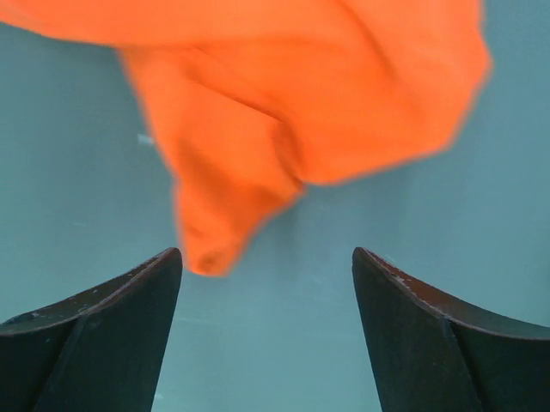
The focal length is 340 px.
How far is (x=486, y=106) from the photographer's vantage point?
0.220 metres

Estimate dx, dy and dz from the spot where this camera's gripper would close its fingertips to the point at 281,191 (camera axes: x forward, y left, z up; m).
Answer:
(0.059, -0.008, 0.031)

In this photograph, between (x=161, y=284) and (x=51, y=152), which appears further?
(x=51, y=152)

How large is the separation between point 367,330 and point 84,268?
0.185m

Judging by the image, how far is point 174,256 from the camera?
0.135m

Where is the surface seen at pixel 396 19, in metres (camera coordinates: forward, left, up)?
(0.194, -0.071, 0.110)

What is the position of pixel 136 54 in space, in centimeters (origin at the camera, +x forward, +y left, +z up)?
(18.5, 7.7, 8.6)

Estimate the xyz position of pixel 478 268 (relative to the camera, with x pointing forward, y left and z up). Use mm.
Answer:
(237, -145, -42)

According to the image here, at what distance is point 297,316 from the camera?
0.766 ft

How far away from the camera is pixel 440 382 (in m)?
0.072

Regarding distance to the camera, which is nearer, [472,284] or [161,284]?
[161,284]

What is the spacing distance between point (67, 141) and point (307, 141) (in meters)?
0.148

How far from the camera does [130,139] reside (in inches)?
8.23

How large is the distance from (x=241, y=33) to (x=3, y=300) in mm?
228

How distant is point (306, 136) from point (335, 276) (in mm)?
98

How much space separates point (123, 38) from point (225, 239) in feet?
0.415

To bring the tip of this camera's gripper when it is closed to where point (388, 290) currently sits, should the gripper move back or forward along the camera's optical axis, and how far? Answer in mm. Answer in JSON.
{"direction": "back", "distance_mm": 46}

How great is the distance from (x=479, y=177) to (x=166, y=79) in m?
0.210

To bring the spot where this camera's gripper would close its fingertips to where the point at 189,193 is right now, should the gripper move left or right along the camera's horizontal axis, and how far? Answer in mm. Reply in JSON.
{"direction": "left", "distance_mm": 46}

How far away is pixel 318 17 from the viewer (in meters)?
0.192

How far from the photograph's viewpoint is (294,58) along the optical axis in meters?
0.186

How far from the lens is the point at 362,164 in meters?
0.209

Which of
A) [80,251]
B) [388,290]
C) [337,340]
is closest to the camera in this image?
[388,290]

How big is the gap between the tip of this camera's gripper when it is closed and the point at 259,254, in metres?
0.077

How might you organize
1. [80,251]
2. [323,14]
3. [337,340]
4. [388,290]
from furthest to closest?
1. [337,340]
2. [80,251]
3. [323,14]
4. [388,290]

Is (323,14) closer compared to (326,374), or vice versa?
(323,14)

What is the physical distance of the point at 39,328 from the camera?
6.4 cm
